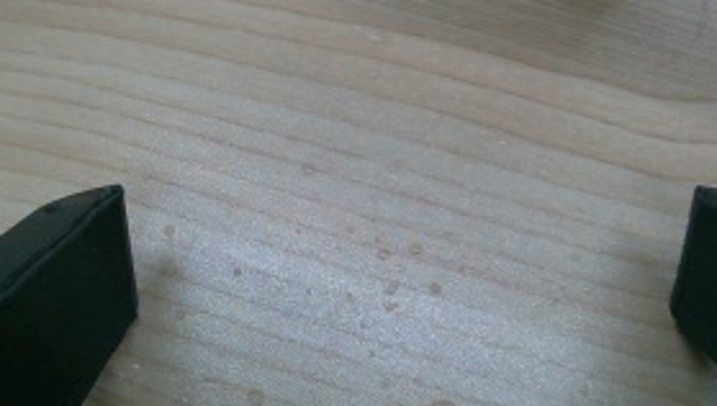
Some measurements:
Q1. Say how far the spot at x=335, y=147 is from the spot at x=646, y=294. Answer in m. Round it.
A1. Around 0.06 m

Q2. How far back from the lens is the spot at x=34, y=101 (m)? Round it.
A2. Around 0.12 m

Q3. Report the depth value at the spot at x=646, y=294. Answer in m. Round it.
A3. Around 0.10 m

